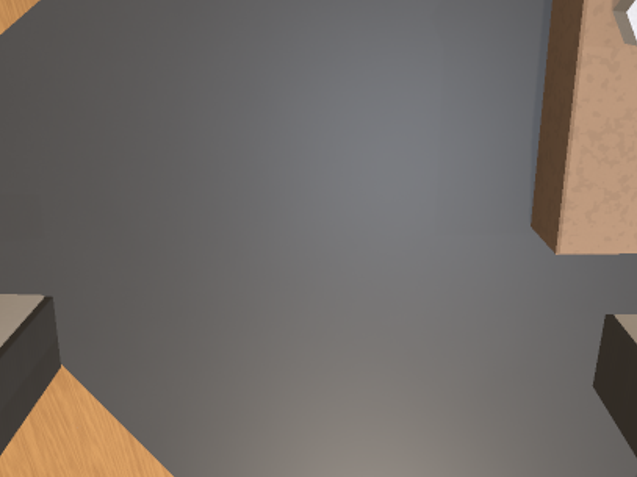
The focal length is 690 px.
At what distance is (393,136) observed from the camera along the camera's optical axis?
21.2 cm

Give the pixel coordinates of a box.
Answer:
(634, 99)

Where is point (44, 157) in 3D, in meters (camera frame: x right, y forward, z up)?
(-0.085, 0.212, 0.025)

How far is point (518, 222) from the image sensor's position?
223mm

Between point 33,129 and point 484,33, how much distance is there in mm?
139

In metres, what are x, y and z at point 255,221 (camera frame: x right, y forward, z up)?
(-0.020, 0.221, 0.006)

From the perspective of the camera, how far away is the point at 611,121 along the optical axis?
186 mm

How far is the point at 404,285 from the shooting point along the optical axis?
9.07 inches

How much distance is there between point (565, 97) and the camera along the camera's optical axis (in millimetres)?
189

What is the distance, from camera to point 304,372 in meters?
0.24

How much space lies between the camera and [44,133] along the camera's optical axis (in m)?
0.21

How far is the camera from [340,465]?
256 millimetres
